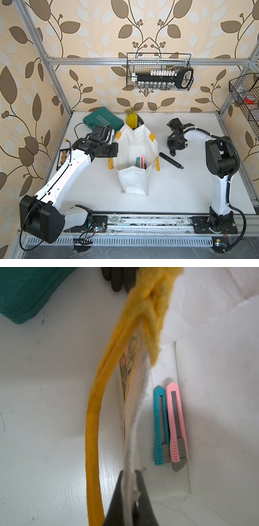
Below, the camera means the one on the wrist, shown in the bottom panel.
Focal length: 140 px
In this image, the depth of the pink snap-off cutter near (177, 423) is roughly 287 mm.
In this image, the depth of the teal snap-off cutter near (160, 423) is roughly 284 mm.
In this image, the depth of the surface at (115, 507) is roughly 65 mm.
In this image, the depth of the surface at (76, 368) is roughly 254 mm.
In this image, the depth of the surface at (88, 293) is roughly 262 mm.
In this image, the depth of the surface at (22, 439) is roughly 230 mm.
